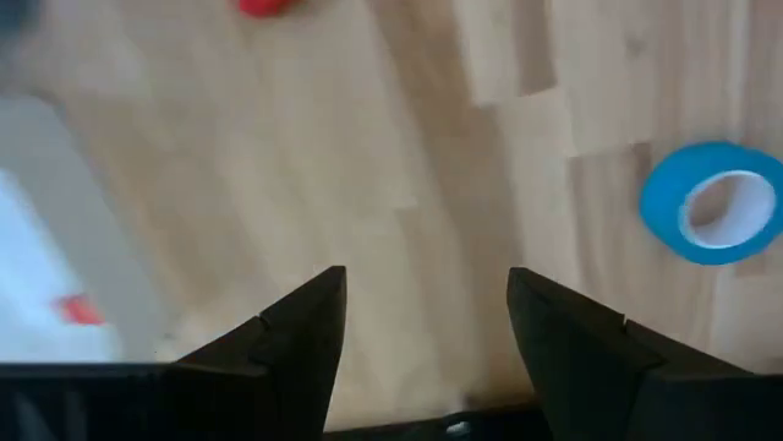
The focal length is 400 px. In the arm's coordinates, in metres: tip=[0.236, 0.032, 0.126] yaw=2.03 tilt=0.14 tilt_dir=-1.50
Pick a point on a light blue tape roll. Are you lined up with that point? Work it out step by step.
Light blue tape roll: at (718, 243)
Where the gripper would land: (441, 191)
Gap right in the picture ≈ 0.149 m
Gap up in the picture ≈ -0.021 m
Picture right, in the arm's axes = (cos(yaw), sin(yaw)) = (cos(2.03), sin(2.03)) = (-0.443, 0.896)
Picture up, in the arm's axes = (-sin(yaw), cos(yaw)) = (-0.896, -0.443)
Move = gap right × picture right + gap up × picture up = 0.149 × (-0.443, 0.896) + (-0.021) × (-0.896, -0.443) = (-0.047, 0.143) m
New position = tip + move = (0.236, 0.032) + (-0.047, 0.143) = (0.189, 0.175) m
Length of the move = √((-0.047)² + 0.143²) = 0.151 m
Lined up (within 0.02 m)? 0.151 ≥ 0.02, so no
